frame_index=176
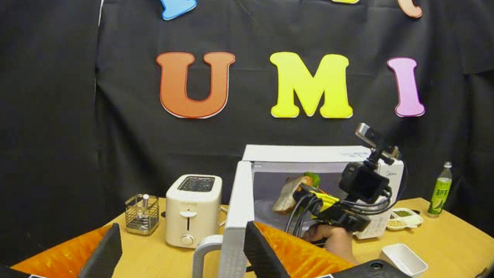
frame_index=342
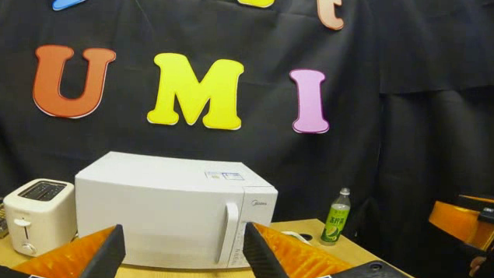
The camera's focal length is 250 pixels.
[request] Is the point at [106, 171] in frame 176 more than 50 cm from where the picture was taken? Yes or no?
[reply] Yes.
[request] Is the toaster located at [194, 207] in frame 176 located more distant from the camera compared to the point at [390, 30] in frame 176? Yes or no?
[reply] No.
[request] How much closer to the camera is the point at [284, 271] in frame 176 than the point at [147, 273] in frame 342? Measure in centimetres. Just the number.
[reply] 34.8
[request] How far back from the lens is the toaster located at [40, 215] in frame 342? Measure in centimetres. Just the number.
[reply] 33.6
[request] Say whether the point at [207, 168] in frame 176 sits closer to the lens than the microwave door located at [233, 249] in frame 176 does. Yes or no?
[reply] No.
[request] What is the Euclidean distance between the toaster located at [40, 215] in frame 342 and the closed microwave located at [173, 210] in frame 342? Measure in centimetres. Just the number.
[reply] 27.4
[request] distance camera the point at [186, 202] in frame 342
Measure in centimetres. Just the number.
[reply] 45.8
